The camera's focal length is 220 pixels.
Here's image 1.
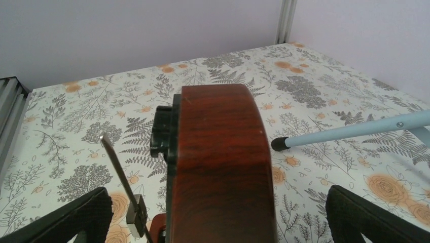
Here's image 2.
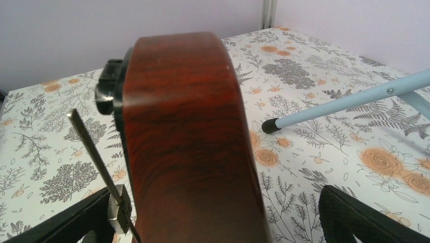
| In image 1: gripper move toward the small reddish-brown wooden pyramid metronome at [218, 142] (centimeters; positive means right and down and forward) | (-0.1, -4.3, -2.2) |
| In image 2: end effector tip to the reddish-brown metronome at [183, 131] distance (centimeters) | 5.9 |
